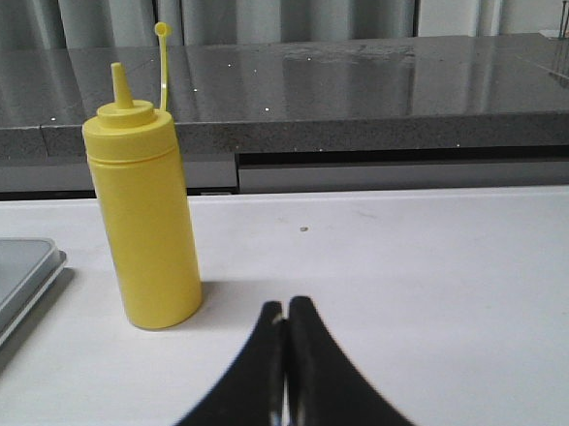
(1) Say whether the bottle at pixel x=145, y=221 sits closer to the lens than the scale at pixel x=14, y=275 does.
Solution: yes
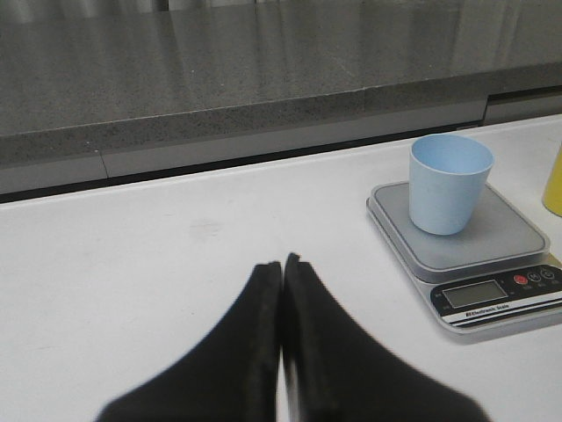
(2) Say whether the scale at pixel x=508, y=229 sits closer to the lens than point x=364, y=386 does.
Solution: no
